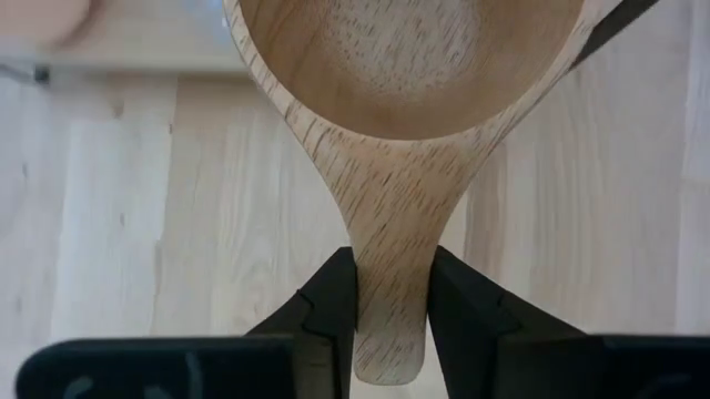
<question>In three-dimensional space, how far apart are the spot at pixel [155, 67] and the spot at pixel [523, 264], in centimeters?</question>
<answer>30.1</answer>
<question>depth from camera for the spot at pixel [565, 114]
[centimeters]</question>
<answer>25.9</answer>
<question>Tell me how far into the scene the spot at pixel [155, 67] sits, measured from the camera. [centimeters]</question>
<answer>25.5</answer>
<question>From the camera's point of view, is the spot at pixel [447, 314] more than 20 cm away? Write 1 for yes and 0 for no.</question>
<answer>0</answer>
